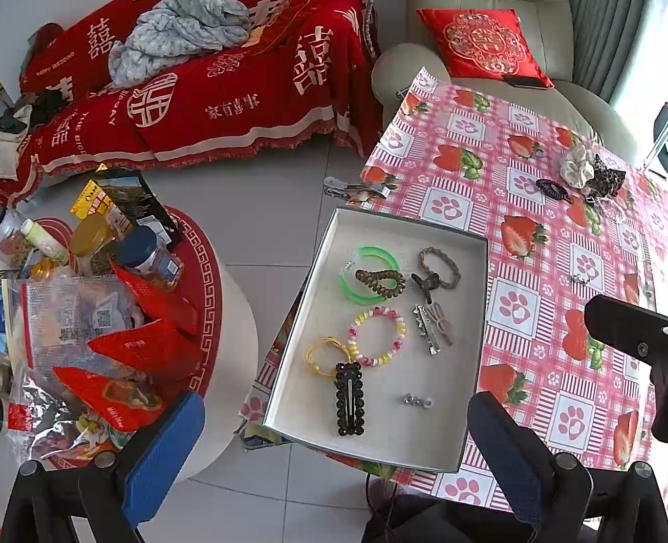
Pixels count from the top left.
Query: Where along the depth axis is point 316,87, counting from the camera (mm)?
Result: around 957 mm
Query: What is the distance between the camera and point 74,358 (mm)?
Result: around 455 mm
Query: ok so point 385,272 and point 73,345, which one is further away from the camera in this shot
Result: point 73,345
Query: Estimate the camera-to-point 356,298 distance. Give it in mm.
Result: around 372 mm
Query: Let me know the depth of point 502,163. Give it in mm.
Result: around 496 mm
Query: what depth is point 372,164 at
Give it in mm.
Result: around 500 mm
